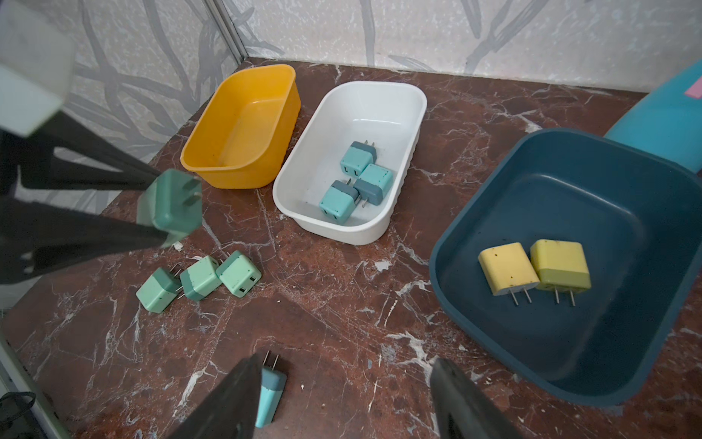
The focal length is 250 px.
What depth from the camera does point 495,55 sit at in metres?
0.460

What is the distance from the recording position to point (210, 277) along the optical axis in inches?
13.24

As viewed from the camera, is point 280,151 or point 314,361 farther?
point 280,151

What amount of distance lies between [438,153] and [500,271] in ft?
0.644

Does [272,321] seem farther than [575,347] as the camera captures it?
Yes

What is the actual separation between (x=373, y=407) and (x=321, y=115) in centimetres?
37.2

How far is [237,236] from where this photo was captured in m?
0.392

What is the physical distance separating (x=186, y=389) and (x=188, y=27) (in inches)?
27.70

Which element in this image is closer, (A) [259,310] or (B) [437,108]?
(A) [259,310]

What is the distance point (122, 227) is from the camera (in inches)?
6.05

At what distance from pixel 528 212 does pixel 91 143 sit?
41.6cm

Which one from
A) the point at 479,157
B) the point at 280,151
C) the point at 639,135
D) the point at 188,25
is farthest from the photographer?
the point at 188,25

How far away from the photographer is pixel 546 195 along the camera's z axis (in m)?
0.326

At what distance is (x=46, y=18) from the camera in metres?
0.406

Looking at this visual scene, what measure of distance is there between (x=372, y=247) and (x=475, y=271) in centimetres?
12.5

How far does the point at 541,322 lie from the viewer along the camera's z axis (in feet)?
0.859

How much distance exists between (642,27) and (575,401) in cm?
46.9

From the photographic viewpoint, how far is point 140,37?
20.58 inches

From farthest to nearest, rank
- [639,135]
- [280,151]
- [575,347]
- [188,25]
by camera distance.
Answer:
1. [188,25]
2. [280,151]
3. [639,135]
4. [575,347]

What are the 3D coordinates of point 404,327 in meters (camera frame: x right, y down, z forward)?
(0.060, 0.114, 0.286)

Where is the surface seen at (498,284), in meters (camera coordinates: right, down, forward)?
(0.151, 0.062, 0.264)

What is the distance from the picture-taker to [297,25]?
23.00 inches

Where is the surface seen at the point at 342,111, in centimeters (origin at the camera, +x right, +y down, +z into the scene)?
(-1.5, -17.4, 44.4)
